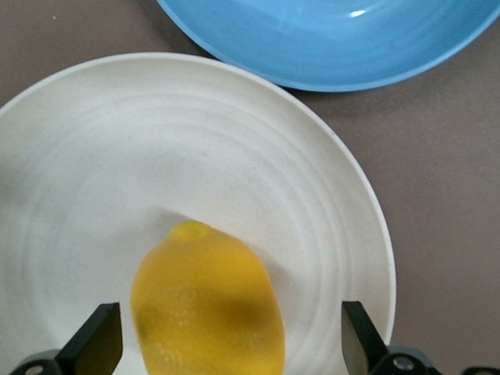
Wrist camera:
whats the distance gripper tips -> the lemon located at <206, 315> I estimate 1.7 cm.
